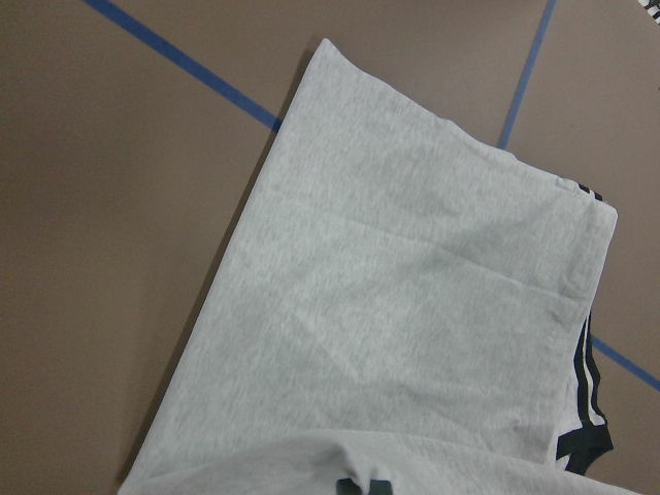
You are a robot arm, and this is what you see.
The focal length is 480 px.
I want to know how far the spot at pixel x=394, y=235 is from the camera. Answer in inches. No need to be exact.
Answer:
About 14in
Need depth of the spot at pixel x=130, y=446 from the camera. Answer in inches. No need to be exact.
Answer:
About 11in
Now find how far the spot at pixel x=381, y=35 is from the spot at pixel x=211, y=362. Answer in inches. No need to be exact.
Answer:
About 11in
